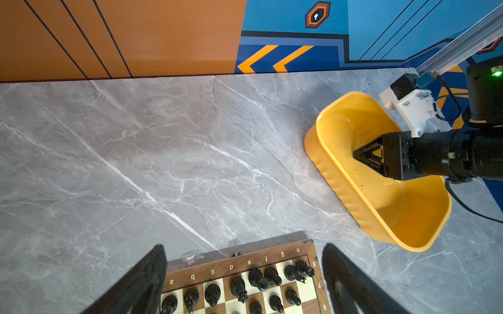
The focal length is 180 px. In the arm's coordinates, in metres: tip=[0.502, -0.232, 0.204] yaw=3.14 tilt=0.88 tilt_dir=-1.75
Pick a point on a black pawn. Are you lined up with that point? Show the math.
Black pawn: pixel (273, 278)
Spot straight below the gripper: (217, 241)
Gap right in the picture: about 0.072 m
Gap up in the picture: about -0.042 m
Picture right, in the arm's axes = (cos(yaw), sin(yaw)) = (cos(3.14), sin(3.14)) = (-1.000, 0.002)
Picture up, in the arm's axes = (-sin(yaw), cos(yaw)) = (-0.002, -1.000)
Move = gap right * picture right + gap up * picture up = 0.072 * (-1.000, 0.002) + (-0.042) * (-0.002, -1.000) = (-0.072, 0.042) m
Target = tip + move = (0.502, -0.232) + (-0.072, 0.042) = (0.430, -0.190) m
Distance to move = sqrt((-0.072)^2 + 0.042^2) = 0.083 m
Lined up (within 0.02 m)? 0.083 >= 0.02, so no
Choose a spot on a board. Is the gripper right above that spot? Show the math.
Board: pixel (219, 272)
Spot straight below the gripper: (217, 241)
Gap right in the picture: about 0.003 m
Gap up in the picture: about -0.035 m
Picture right, in the arm's axes = (cos(yaw), sin(yaw)) = (cos(3.14), sin(3.14)) = (-1.000, 0.002)
Picture up, in the arm's axes = (-sin(yaw), cos(yaw)) = (-0.002, -1.000)
Move = gap right * picture right + gap up * picture up = 0.003 * (-1.000, 0.002) + (-0.035) * (-0.002, -1.000) = (-0.003, 0.035) m
Target = tip + move = (0.502, -0.232) + (-0.003, 0.035) = (0.499, -0.197) m
Distance to move = sqrt((-0.003)^2 + 0.035^2) = 0.035 m
Lined up (within 0.02 m)? 0.035 >= 0.02, so no
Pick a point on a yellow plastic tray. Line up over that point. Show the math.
Yellow plastic tray: pixel (400, 212)
Spot straight below the gripper: (217, 241)
Gap right in the picture: about 0.347 m
Gap up in the picture: about 0.042 m
Picture right, in the arm's axes = (cos(yaw), sin(yaw)) = (cos(3.14), sin(3.14)) = (-1.000, 0.002)
Picture up, in the arm's axes = (-sin(yaw), cos(yaw)) = (-0.002, -1.000)
Move = gap right * picture right + gap up * picture up = 0.347 * (-1.000, 0.002) + 0.042 * (-0.002, -1.000) = (-0.347, -0.041) m
Target = tip + move = (0.502, -0.232) + (-0.347, -0.041) = (0.155, -0.273) m
Distance to move = sqrt((-0.347)^2 + (-0.041)^2) = 0.349 m
Lined up before the move (within 0.02 m)? 0.349 >= 0.02, so no
